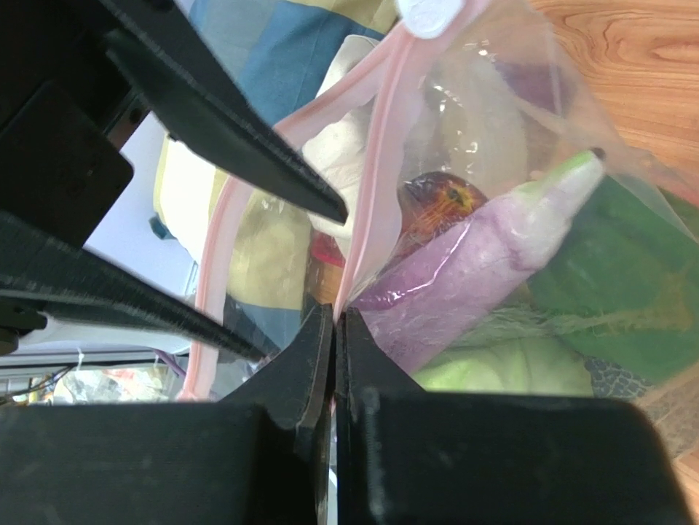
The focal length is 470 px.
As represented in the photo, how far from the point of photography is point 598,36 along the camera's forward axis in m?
0.39

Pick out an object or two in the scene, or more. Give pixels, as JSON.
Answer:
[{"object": "pink zipper", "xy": [371, 142]}, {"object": "green pepper", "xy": [628, 284]}]

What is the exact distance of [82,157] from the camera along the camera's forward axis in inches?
5.80

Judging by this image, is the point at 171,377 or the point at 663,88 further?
the point at 171,377

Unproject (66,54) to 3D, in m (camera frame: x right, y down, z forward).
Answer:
(-0.082, -0.060, 0.132)

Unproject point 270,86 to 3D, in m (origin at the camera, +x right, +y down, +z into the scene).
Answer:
(-0.088, -0.194, 0.514)

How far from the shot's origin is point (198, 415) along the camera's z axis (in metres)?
0.03

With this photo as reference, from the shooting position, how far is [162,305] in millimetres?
122

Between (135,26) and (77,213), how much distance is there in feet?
0.23

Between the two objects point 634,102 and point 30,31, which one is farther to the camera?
point 634,102

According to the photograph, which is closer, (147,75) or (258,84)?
(147,75)

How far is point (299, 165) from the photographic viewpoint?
0.459ft

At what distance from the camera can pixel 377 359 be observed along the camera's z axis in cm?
9.9

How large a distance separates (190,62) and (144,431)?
0.375 feet

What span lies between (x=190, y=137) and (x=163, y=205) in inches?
22.69

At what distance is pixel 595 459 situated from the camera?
0.03 metres

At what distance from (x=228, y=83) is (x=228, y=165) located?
0.03 m

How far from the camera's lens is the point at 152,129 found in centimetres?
75.2
